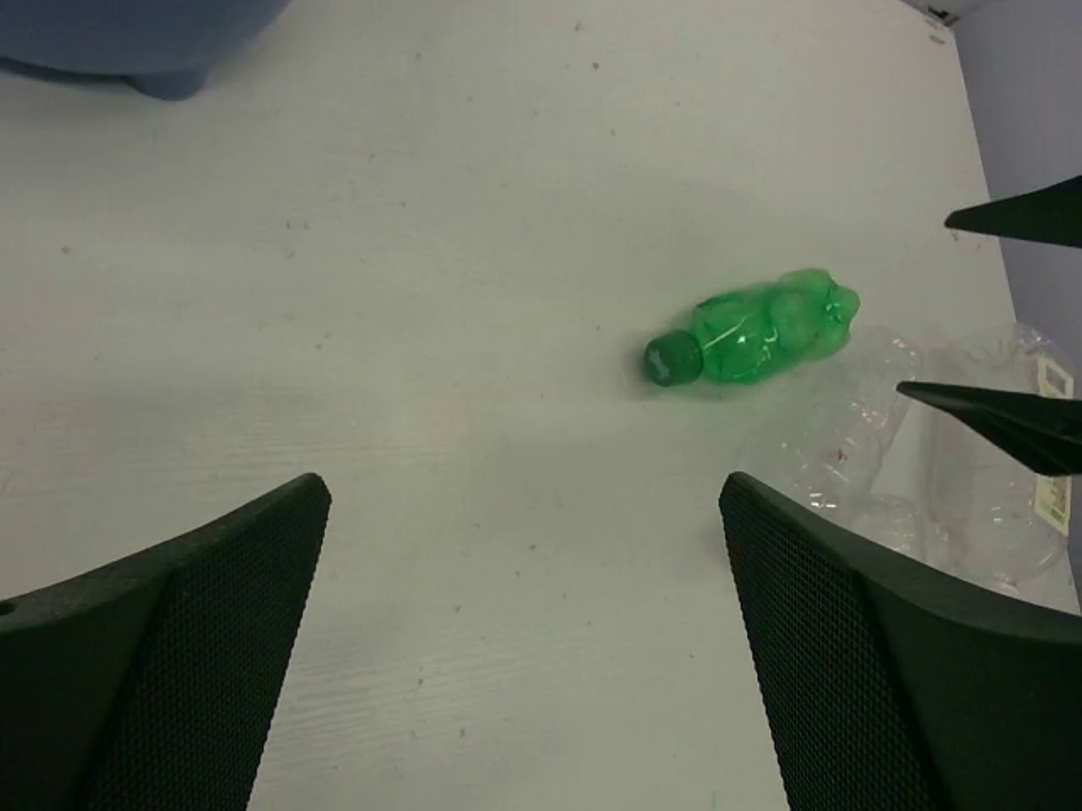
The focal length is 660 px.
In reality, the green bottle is 0.055 meters wide.
